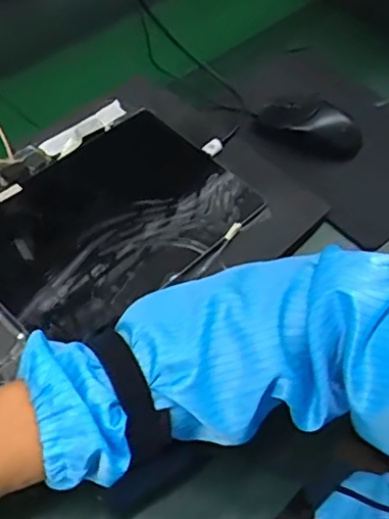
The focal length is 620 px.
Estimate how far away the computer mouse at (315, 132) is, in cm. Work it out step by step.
Edges: (262, 108), (362, 145)
Physical span ≈ 11.8 cm
Span in the image = √((362 - 262)² + (145 - 108)²) = 107 px
Distance = focal length × physical span / span in the image = 620 × 11.8 / 107 = 68.4 cm
